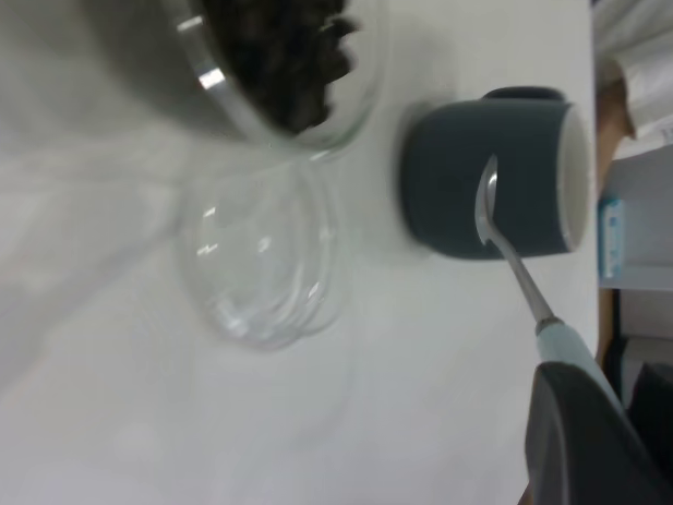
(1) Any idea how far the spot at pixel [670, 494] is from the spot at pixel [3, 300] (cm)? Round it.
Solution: 17 cm.
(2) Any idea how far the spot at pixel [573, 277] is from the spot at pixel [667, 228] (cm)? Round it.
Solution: 100 cm.
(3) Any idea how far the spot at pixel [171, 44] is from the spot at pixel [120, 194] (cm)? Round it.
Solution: 6 cm.
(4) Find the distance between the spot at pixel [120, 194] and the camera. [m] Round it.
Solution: 0.22 m.
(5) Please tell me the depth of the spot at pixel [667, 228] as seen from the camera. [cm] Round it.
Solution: 163 cm.
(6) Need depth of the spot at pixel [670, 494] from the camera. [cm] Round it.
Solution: 8 cm.
